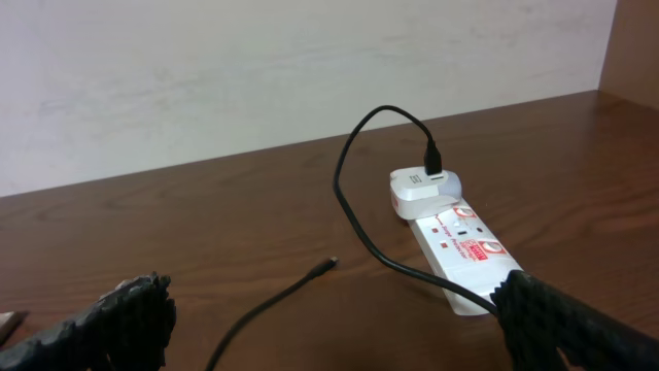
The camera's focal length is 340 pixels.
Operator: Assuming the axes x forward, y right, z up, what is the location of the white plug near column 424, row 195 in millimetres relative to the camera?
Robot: (330, 97, -11)
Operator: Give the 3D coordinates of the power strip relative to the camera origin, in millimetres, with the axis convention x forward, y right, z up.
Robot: (281, 121, -63)
